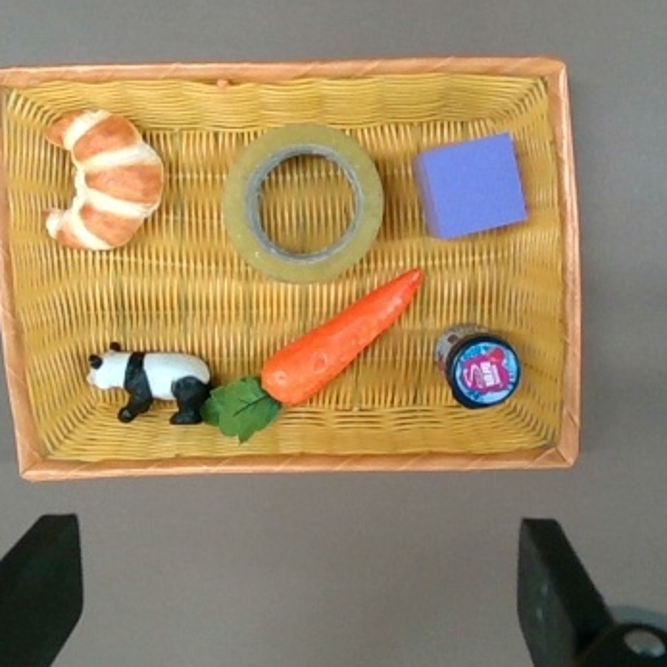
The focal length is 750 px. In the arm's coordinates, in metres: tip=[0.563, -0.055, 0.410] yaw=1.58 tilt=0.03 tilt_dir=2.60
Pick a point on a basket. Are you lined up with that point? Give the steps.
Basket: pixel (175, 291)
Spot straight below the gripper: (325, 333)
Gap right in the image ≈ -0.114 m
Gap up in the image ≈ 0.031 m
Image right, in the arm's axes = (cos(yaw), sin(yaw)) = (cos(1.58), sin(1.58)) = (-0.009, 1.000)
Image up, in the arm's axes = (-sin(yaw), cos(yaw)) = (-1.000, -0.009)
Move = gap right × image right + gap up × image up = -0.114 × (-0.009, 1.000) + 0.031 × (-1.000, -0.009) = (-0.030, -0.114) m
Target = tip + move = (0.563, -0.055) + (-0.030, -0.114) = (0.533, -0.169) m
Length of the move = √((-0.030)² + (-0.114)²) = 0.118 m
Lined up (within 0.02 m)? 0.118 ≥ 0.02, so no
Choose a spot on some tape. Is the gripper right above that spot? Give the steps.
Tape: pixel (287, 143)
Spot straight below the gripper: (325, 333)
Gap right in the image ≈ -0.023 m
Gap up in the image ≈ 0.135 m
Image right, in the arm's axes = (cos(yaw), sin(yaw)) = (cos(1.58), sin(1.58)) = (-0.009, 1.000)
Image up, in the arm's axes = (-sin(yaw), cos(yaw)) = (-1.000, -0.009)
Move = gap right × image right + gap up × image up = -0.023 × (-0.009, 1.000) + 0.135 × (-1.000, -0.009) = (-0.135, -0.024) m
Target = tip + move = (0.563, -0.055) + (-0.135, -0.024) = (0.428, -0.079) m
Length of the move = √((-0.135)² + (-0.024)²) = 0.137 m
Lined up (within 0.02 m)? 0.137 ≥ 0.02, so no
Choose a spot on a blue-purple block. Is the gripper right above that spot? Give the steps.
Blue-purple block: pixel (469, 187)
Spot straight below the gripper: (325, 333)
Gap right in the image ≈ 0.101 m
Gap up in the image ≈ 0.101 m
Image right, in the arm's axes = (cos(yaw), sin(yaw)) = (cos(1.58), sin(1.58)) = (-0.009, 1.000)
Image up, in the arm's axes = (-sin(yaw), cos(yaw)) = (-1.000, -0.009)
Move = gap right × image right + gap up × image up = 0.101 × (-0.009, 1.000) + 0.101 × (-1.000, -0.009) = (-0.102, 0.100) m
Target = tip + move = (0.563, -0.055) + (-0.102, 0.100) = (0.461, 0.045) m
Length of the move = √((-0.102)² + 0.100²) = 0.143 m
Lined up (within 0.02 m)? 0.143 ≥ 0.02, so no
